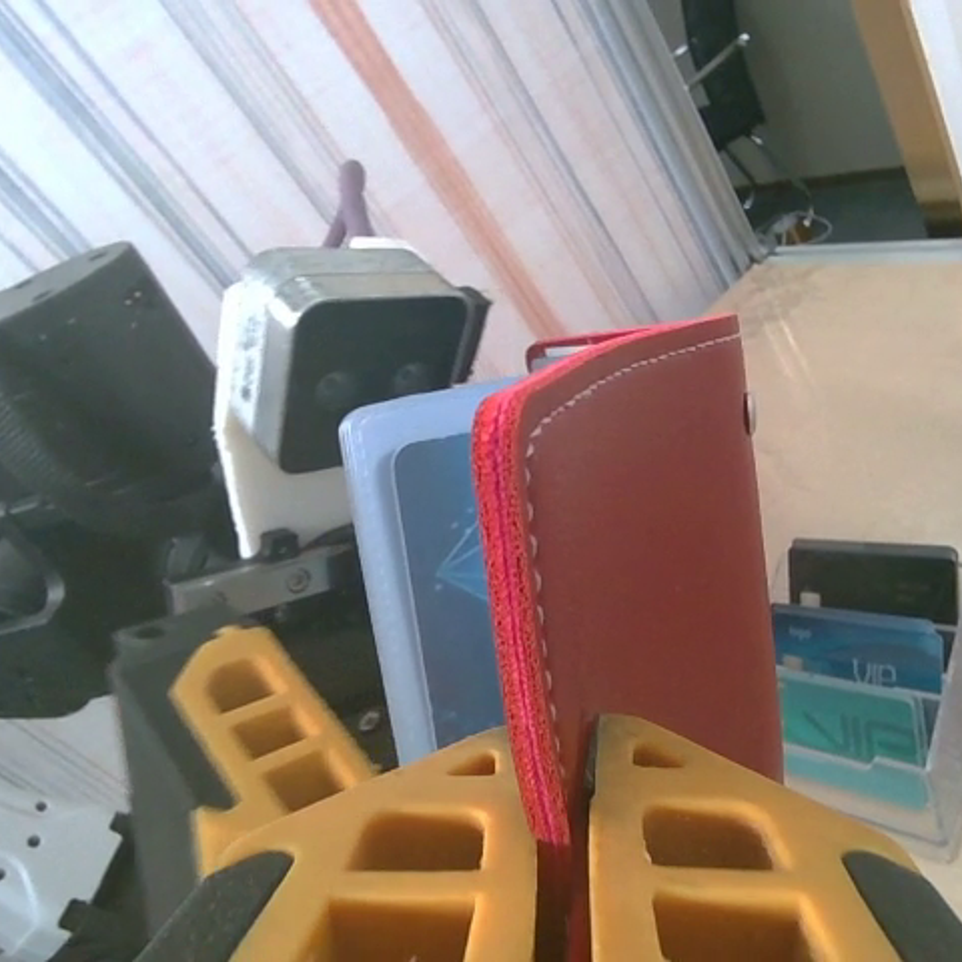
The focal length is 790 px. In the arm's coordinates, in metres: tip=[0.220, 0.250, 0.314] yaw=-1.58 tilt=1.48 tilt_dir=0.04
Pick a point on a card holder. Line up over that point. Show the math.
Card holder: at (640, 522)
Going straight down, the gripper lands: below the image
Error right in the image ≈ 0.016 m
Error up in the image ≈ 0.028 m
Image right, in the arm's axes = (cos(yaw), sin(yaw)) = (cos(-1.58), sin(-1.58)) = (-0.009, -1.000)
Image up, in the arm's axes = (-sin(yaw), cos(yaw)) = (1.000, -0.009)
Move = error right · image right + error up · image up = 0.016 · (-0.009, -1.000) + 0.028 · (1.000, -0.009) = (0.028, -0.016) m
Target = tip + move = (0.220, 0.250) + (0.028, -0.016) = (0.248, 0.234) m
Distance to move = √(0.028² + (-0.016)²) = 0.032 m
Lined up to begin with (within 0.02 m)? 0.032 ≥ 0.02, so no
